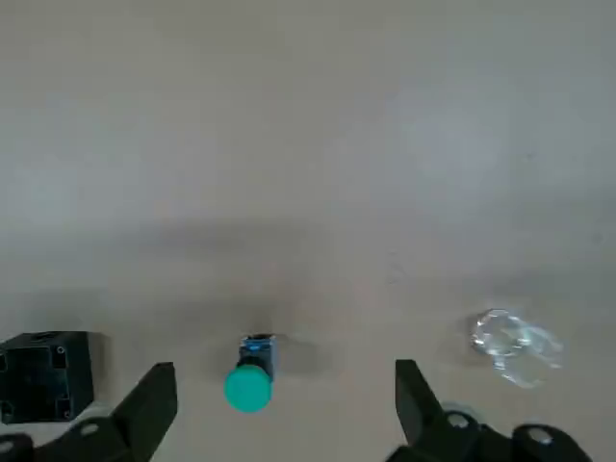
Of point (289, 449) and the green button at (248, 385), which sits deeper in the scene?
point (289, 449)

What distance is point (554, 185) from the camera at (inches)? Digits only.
13.4

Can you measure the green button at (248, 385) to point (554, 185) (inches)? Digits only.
12.8

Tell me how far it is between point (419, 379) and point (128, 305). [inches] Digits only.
13.0

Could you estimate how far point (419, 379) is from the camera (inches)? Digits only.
4.8

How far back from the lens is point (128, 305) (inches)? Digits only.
14.6

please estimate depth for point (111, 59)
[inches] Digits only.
13.7

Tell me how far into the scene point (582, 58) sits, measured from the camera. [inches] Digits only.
12.9

